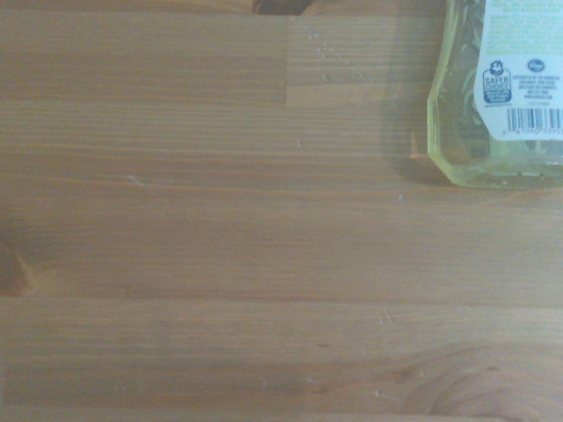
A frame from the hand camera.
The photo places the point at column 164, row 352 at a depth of 24 cm.
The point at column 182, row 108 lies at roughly 25 cm from the camera.
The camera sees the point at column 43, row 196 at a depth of 25 cm.
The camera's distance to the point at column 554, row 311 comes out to 24 cm.
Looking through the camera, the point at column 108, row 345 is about 24 cm away.
